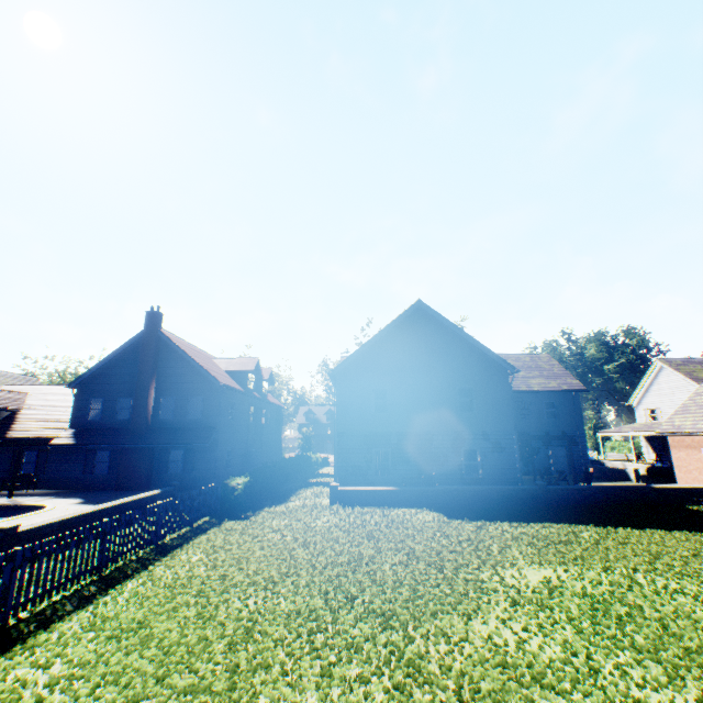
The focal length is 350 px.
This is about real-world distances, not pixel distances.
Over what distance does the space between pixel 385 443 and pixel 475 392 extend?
6.05 m

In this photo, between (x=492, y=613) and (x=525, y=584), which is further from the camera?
(x=525, y=584)

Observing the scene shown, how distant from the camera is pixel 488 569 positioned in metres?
8.78

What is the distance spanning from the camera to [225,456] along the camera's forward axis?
25.3 metres

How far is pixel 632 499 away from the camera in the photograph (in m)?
16.7

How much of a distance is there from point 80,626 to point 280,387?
66761 millimetres

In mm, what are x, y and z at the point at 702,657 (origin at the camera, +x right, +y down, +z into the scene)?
(5253, 4579, 5262)

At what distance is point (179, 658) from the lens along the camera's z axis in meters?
5.35

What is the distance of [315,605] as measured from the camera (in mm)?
7094

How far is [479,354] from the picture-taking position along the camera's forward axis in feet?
69.3

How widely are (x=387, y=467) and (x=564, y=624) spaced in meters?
14.0

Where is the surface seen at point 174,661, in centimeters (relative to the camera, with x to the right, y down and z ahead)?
(-268, 468, 530)

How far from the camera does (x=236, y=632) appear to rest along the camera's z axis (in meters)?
6.07

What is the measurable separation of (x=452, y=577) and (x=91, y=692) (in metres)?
6.97

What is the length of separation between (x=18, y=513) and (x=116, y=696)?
2003cm

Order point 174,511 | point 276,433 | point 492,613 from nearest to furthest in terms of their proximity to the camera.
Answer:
point 492,613, point 174,511, point 276,433

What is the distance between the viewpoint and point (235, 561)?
9562mm

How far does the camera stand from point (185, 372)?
2488 centimetres

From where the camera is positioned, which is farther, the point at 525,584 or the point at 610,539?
the point at 610,539

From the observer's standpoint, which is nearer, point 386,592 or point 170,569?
point 386,592

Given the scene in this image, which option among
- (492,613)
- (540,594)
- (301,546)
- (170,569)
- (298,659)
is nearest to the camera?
(298,659)

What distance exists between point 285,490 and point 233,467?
647cm

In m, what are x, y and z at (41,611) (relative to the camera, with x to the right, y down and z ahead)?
(-6.01, 5.03, 6.81)
